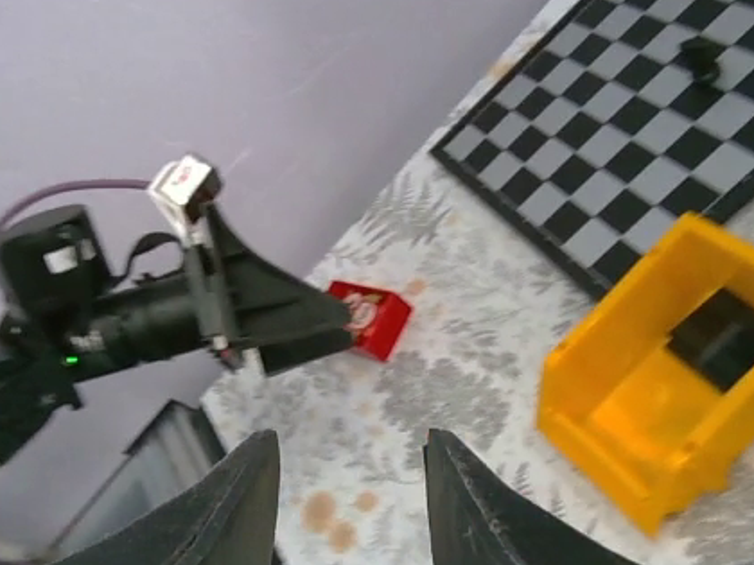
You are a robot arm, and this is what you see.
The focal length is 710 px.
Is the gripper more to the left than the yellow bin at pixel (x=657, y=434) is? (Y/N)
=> Y
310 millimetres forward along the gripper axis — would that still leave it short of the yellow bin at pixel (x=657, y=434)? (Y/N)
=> N
